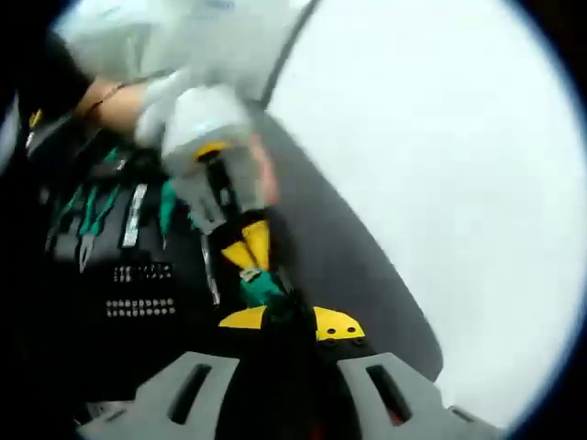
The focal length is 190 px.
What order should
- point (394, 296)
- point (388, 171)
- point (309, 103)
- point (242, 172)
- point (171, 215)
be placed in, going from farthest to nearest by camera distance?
1. point (309, 103)
2. point (388, 171)
3. point (394, 296)
4. point (171, 215)
5. point (242, 172)

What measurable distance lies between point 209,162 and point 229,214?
0.056 metres

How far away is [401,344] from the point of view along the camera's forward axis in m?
0.211

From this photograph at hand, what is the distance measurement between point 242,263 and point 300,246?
0.115 metres

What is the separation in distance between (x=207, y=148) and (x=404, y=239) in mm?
370

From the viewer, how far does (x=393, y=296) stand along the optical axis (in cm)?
28.3

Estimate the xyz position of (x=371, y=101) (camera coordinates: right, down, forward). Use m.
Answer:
(0.199, -0.293, 0.384)

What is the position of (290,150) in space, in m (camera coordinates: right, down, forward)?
(-0.004, -0.218, 0.586)

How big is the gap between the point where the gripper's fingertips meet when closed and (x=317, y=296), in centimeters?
11.3

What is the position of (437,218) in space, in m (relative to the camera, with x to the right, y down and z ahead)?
(0.263, -0.001, 0.277)

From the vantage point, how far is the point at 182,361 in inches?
1.86

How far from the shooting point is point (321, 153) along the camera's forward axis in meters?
0.561

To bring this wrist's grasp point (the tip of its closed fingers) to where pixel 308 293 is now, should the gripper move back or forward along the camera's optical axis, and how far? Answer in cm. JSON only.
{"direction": "forward", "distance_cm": 10.1}

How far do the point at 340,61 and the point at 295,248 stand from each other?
1.951 ft

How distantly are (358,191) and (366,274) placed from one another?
0.724 feet

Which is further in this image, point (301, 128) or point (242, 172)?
point (301, 128)

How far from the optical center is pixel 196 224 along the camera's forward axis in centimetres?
17.7

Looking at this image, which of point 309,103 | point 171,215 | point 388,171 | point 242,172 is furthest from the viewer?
point 309,103

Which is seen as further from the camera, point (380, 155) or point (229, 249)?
point (380, 155)

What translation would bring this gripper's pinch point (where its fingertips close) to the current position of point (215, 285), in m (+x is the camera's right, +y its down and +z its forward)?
(-0.088, 0.012, 0.050)

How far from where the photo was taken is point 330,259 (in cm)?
29.2

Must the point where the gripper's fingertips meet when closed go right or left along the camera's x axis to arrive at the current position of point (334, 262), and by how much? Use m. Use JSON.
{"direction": "right", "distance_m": 0.055}

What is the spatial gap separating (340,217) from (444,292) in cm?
27.0

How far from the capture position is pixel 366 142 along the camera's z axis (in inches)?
16.29

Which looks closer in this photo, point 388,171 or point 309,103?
point 388,171

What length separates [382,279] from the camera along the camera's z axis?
306mm

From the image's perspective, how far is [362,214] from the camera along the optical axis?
1.425ft
